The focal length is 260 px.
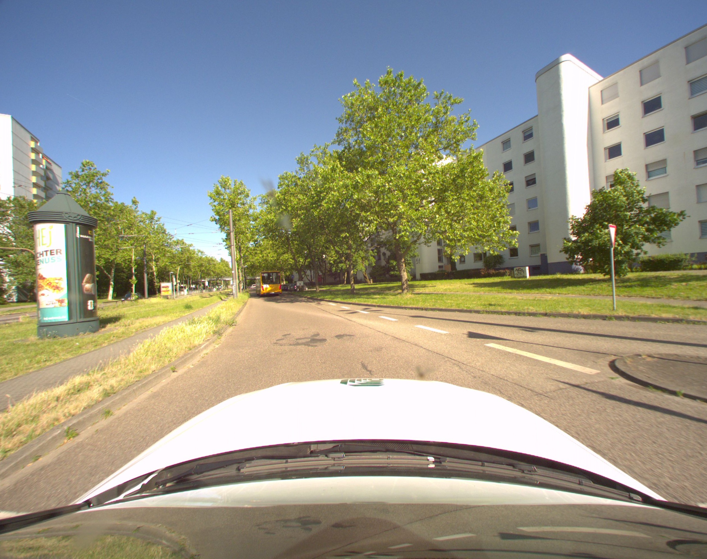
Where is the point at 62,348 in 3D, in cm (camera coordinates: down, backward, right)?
(192, -729, -817)

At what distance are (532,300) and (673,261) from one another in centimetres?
1562

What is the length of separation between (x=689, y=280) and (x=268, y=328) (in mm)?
19709

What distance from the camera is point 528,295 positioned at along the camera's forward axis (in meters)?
15.1

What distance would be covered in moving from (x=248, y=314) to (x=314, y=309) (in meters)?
3.51

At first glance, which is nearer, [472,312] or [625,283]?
[472,312]

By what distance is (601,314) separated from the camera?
330 inches

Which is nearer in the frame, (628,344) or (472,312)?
(628,344)

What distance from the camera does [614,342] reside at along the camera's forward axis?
5374mm

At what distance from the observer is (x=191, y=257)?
53.4 metres

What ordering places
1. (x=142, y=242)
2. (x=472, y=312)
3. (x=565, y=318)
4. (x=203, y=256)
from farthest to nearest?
(x=203, y=256) > (x=142, y=242) > (x=472, y=312) > (x=565, y=318)

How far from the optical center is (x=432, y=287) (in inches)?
1032

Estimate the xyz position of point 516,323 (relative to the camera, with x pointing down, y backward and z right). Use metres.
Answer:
(1.36, -8.05, 4.80)

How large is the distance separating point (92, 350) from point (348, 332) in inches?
266

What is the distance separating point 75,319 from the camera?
9480 mm

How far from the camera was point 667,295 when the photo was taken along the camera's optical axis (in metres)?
11.6

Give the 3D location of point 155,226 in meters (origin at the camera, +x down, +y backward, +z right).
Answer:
(-7.99, -42.00, -32.23)

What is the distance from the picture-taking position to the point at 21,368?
5.46 meters

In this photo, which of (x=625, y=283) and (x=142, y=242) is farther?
(x=142, y=242)

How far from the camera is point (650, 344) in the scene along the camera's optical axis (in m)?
5.06

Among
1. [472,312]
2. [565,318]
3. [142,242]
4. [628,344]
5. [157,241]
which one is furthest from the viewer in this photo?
[157,241]

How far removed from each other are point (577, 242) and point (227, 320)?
800 inches

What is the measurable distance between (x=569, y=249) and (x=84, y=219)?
80.4 ft
